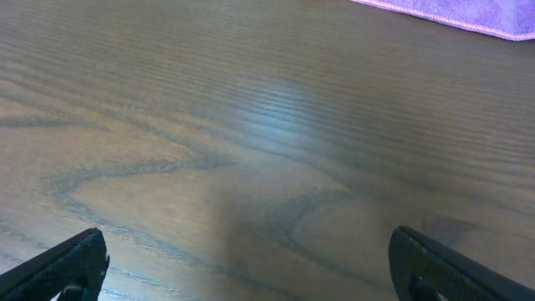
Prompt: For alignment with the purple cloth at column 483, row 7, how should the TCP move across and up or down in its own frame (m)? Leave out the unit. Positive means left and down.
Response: (-0.21, -0.07)

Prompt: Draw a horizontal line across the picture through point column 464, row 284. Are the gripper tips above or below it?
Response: Above

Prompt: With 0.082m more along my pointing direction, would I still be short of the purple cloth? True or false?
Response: True

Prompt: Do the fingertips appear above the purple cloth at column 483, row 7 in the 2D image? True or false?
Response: False

